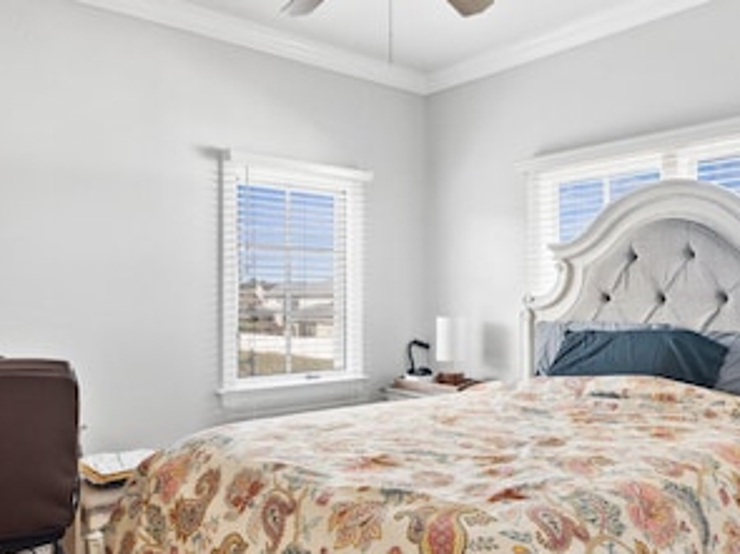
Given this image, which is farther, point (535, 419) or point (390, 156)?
point (390, 156)

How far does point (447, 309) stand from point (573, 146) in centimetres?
131

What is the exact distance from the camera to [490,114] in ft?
15.2

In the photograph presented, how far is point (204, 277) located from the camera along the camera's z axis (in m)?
3.89

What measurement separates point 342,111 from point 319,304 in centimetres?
120

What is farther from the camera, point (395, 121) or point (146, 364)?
point (395, 121)

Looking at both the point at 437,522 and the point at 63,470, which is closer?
the point at 437,522

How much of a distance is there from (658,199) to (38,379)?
282 cm

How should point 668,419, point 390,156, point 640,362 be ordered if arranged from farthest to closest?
point 390,156 → point 640,362 → point 668,419

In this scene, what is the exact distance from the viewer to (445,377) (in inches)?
176

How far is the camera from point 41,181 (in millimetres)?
3341

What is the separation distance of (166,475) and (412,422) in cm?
89

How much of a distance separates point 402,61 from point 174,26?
151cm

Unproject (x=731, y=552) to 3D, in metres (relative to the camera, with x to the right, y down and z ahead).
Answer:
(0.92, 0.70, 1.85)

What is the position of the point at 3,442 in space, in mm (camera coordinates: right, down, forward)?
(-1060, 480, 2077)

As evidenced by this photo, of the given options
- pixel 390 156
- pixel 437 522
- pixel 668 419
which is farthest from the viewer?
pixel 390 156

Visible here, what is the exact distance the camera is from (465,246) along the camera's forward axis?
15.6 ft

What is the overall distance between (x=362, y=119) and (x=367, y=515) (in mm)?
3399

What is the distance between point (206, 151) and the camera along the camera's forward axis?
3.93 meters

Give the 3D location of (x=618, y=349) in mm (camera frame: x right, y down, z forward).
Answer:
(1119, 334, 3334)

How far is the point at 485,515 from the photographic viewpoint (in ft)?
5.02

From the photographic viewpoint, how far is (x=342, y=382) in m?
4.50

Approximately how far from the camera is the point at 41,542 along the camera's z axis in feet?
7.09
